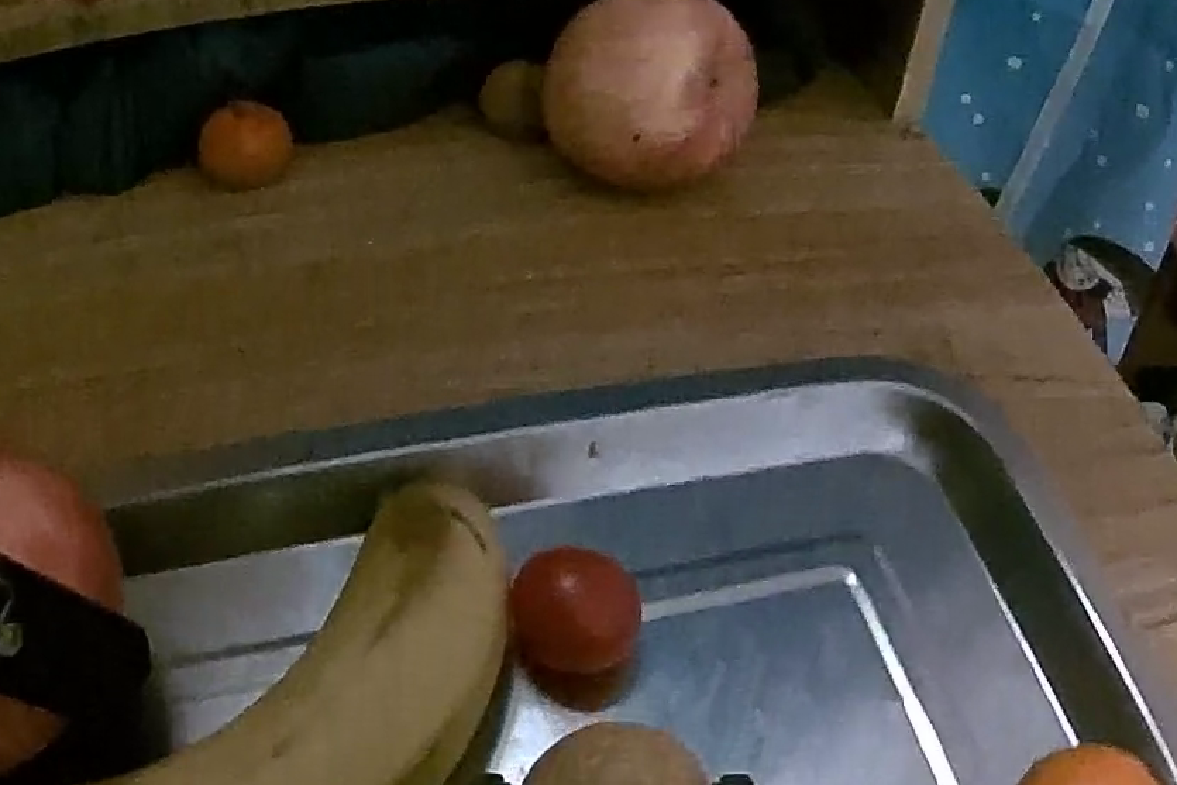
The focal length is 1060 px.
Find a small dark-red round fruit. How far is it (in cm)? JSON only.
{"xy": [575, 612], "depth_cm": 19.9}
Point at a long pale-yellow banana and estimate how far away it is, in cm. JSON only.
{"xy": [375, 694], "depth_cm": 17.4}
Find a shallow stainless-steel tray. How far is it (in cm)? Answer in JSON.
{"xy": [1009, 482], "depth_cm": 23.3}
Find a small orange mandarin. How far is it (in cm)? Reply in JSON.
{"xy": [244, 144], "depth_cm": 29.3}
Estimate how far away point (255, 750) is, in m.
0.17
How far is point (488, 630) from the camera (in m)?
0.19
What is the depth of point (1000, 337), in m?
0.29
